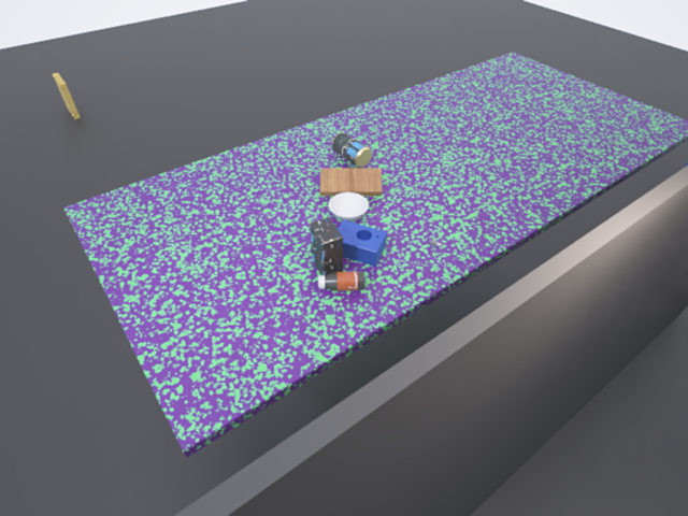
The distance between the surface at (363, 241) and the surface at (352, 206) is 8 inches.
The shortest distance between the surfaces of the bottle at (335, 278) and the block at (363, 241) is 2 inches.
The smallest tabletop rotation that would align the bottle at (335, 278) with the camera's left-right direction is 3°.
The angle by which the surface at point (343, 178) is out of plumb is 71°.
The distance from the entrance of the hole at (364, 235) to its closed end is 1 inch.
